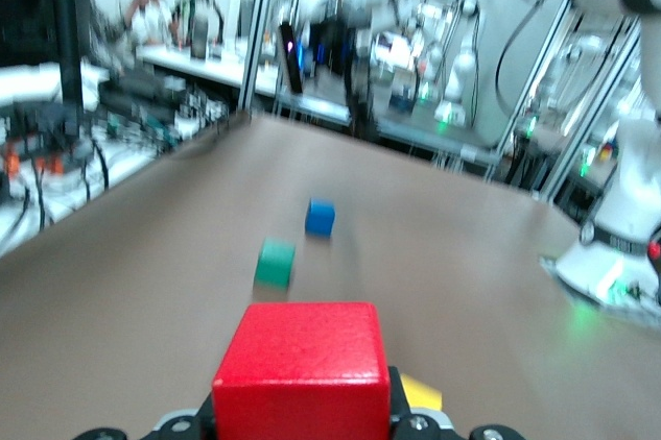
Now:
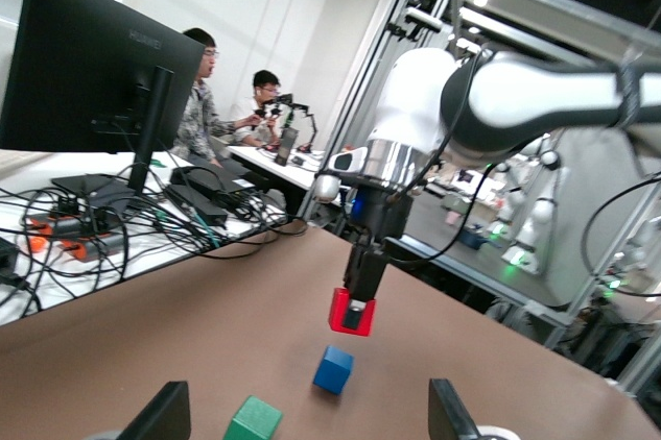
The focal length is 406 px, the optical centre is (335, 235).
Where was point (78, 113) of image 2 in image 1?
out of view
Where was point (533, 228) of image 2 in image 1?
[458, 81]
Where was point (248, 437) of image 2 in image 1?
[276, 265]
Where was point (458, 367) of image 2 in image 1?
[416, 204]
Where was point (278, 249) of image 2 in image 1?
[232, 142]
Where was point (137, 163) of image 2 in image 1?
[66, 72]
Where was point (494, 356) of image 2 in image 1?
[442, 192]
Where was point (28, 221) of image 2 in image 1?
out of view
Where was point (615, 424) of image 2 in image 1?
[540, 223]
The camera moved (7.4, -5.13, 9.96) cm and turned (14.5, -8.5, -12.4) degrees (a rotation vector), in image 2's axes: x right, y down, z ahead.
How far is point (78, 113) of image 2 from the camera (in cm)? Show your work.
In image 1: out of view, so can't triangulate
Depth by eye ≈ 81.4 cm
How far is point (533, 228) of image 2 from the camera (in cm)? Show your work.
In image 1: (458, 81)
Lens distortion: small
With the camera's turn undone = (458, 81) rotated by (-14.5, 8.5, 12.4) degrees = (539, 220)
Disparity in y = 220 - 228 = -8 px, too small to triangulate
Depth by eye ≈ 222.8 cm
